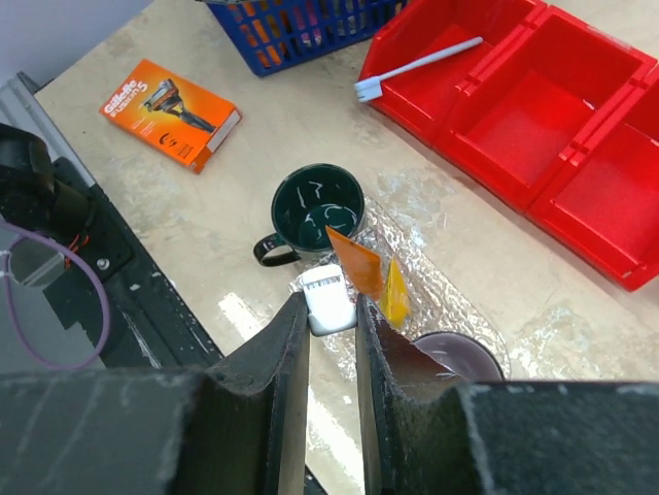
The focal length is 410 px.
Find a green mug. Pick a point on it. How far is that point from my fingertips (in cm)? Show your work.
Where the fingertips would meet: pixel (333, 302), depth: about 14.9 cm
Green mug: pixel (321, 195), depth: about 43.2 cm
Ahead = object depth - fingertip depth = 43.2 - 14.9 = 28.3 cm
Right of the fingertips: about -1.6 cm
Down from the fingertips: about -8.0 cm
Straight-line distance = sqrt(ahead^2 + right^2 + down^2) = sqrt(28.3^2 + (-1.6)^2 + (-8.0)^2) = 29.5 cm
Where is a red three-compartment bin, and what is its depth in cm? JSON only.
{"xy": [543, 110], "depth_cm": 46.4}
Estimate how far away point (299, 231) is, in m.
0.446
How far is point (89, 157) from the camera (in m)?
0.555
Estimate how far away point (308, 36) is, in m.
0.503
